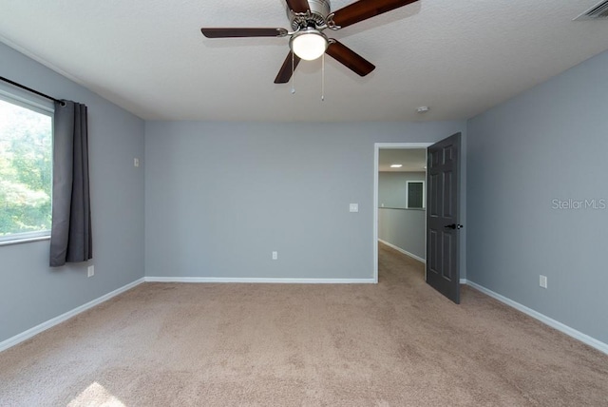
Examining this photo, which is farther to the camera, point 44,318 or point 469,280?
point 469,280

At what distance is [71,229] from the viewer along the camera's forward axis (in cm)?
251

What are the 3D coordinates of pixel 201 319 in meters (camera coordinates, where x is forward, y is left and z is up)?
(2.58, 1.02, -1.16)

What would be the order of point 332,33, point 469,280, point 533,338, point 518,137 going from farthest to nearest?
point 469,280 > point 518,137 > point 533,338 > point 332,33

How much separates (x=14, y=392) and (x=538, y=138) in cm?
465

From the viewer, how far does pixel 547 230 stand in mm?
2531

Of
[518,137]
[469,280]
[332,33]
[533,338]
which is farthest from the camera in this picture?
[469,280]

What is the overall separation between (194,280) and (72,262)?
1.50 m

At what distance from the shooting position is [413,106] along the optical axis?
320cm

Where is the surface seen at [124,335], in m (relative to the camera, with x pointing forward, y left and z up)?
(2.28, 1.58, -1.16)

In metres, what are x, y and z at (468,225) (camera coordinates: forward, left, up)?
(3.66, -2.33, -0.32)

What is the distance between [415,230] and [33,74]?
6.03 m

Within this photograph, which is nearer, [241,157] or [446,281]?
[446,281]

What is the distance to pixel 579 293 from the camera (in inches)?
88.2

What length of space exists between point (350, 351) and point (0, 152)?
3.18m

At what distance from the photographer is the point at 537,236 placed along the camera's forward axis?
2.64 meters

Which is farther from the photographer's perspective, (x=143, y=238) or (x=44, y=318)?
(x=143, y=238)

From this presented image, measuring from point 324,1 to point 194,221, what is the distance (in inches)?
129

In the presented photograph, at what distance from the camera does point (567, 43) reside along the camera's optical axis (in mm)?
1942

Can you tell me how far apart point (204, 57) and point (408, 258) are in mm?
5178

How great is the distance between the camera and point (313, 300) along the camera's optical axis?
3.13 m

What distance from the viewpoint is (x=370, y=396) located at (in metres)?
1.58

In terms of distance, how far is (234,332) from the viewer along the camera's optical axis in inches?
92.2
